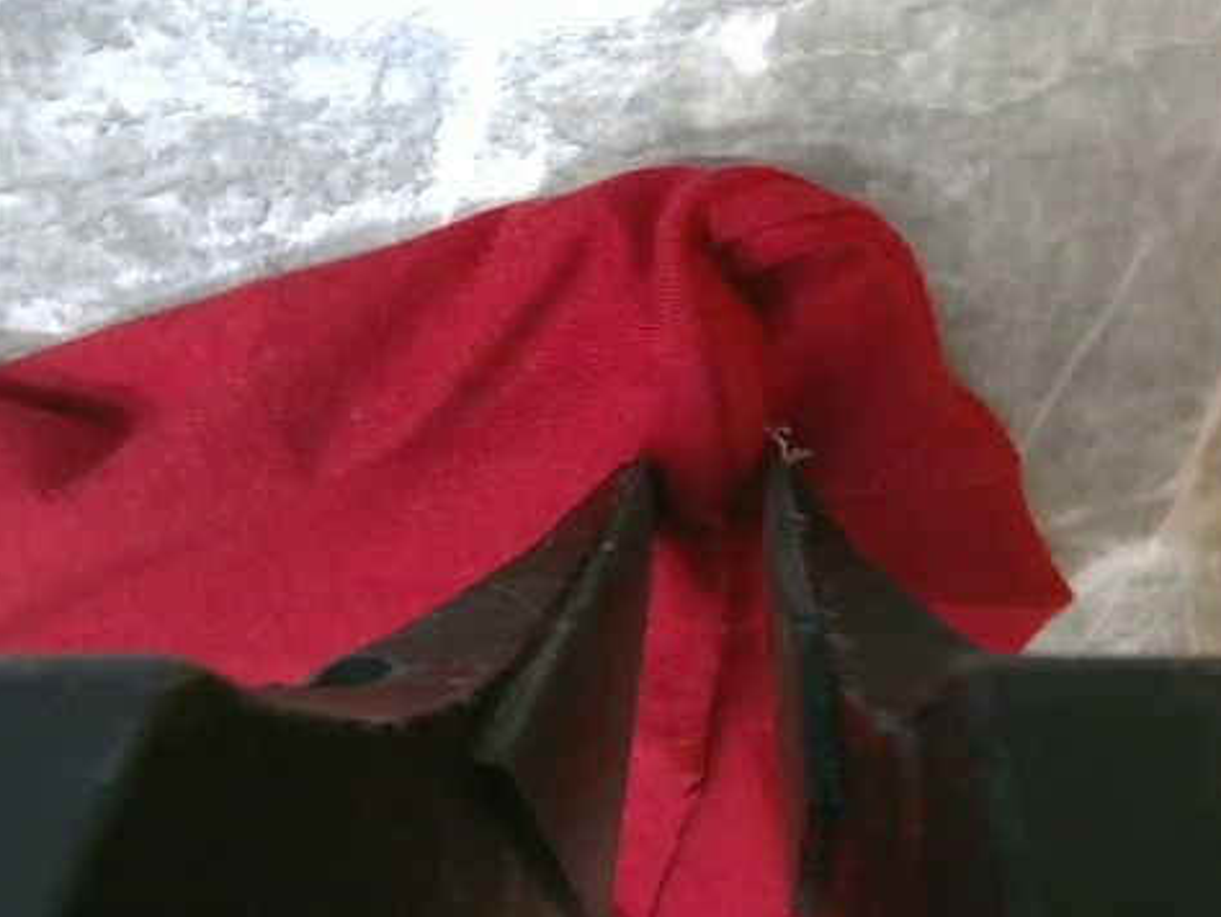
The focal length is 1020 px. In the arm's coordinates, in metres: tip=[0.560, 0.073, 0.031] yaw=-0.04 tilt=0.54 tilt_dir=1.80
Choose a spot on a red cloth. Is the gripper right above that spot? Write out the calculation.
Red cloth: pixel (243, 480)
Going straight down, the gripper lands at: (709, 476)
Gap right in the picture ≈ -0.076 m
Gap up in the picture ≈ -0.005 m
Picture right, in the arm's axes = (cos(yaw), sin(yaw)) = (cos(-0.04), sin(-0.04)) = (0.999, -0.040)
Picture up, in the arm's axes = (-sin(yaw), cos(yaw)) = (0.040, 0.999)
Move = gap right × picture right + gap up × picture up = -0.076 × (0.999, -0.040) + (-0.005) × (0.040, 0.999) = (-0.076, -0.002) m
Target = tip + move = (0.560, 0.073) + (-0.076, -0.002) = (0.484, 0.071) m
Length of the move = √((-0.076)² + (-0.002)²) = 0.076 m
Lined up (within 0.02 m)? 0.076 ≥ 0.02, so no
